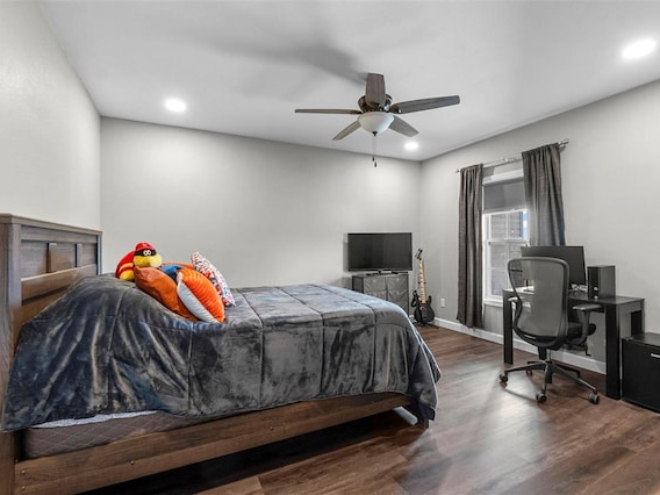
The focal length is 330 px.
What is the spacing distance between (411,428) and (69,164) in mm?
3179

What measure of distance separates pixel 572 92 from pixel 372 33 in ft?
6.98

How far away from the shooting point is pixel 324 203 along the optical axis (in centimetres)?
487

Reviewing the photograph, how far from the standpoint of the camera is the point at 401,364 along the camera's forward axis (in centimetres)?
222

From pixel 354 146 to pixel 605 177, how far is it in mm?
2966

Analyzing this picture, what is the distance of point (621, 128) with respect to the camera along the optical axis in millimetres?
3009

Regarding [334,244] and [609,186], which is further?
[334,244]

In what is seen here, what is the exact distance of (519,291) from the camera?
9.98ft

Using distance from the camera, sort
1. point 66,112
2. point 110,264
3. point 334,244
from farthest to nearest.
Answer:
1. point 334,244
2. point 110,264
3. point 66,112

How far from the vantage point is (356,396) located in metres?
2.15

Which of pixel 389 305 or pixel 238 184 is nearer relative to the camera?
pixel 389 305

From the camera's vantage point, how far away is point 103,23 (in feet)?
7.35

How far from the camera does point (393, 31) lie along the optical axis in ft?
7.30

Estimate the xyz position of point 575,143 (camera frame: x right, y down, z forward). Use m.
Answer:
(2.57, -1.08, 3.35)

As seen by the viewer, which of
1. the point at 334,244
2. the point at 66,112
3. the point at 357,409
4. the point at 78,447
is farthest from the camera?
the point at 334,244

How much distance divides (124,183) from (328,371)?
3.21 metres

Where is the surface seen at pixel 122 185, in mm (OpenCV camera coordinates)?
(-2275, -684, 3797)

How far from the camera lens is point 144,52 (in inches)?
100

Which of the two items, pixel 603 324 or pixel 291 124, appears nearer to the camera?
pixel 603 324

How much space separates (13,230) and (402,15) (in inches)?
92.1

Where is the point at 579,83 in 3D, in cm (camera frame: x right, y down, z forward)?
(221, -145, 284)

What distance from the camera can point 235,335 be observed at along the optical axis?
188 cm

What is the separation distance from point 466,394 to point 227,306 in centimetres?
209
